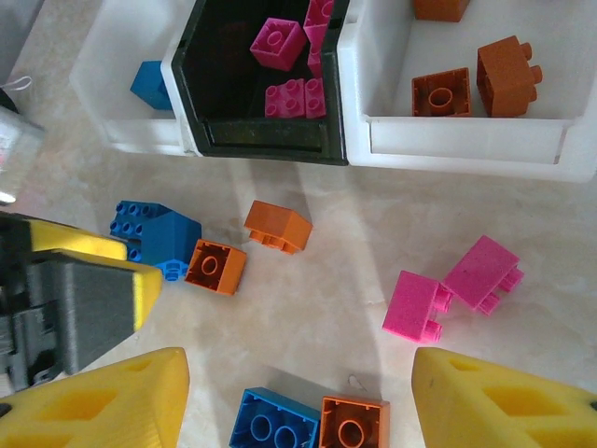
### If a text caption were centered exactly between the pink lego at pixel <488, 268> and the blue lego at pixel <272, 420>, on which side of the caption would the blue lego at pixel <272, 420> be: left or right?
left

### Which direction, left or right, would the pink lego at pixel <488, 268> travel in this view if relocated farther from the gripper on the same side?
right

